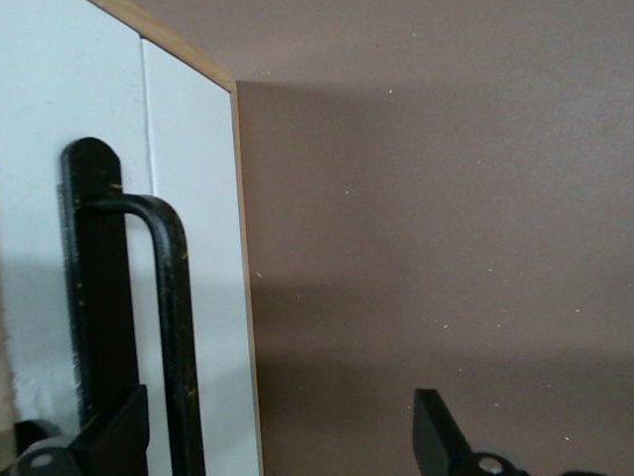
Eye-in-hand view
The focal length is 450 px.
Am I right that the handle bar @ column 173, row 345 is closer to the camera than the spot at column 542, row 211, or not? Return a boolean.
True

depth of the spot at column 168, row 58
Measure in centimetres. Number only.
21.8

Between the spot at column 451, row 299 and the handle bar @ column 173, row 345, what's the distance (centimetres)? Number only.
19.1

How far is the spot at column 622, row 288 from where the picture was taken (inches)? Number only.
10.5

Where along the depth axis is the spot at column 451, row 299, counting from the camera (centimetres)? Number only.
28.8

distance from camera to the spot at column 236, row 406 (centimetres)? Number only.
28.0

